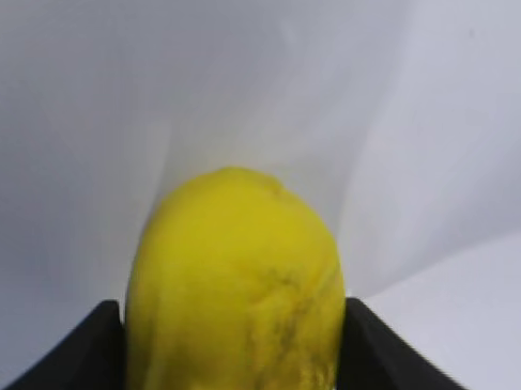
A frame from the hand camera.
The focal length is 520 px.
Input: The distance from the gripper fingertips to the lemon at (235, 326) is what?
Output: Roughly 25 mm.
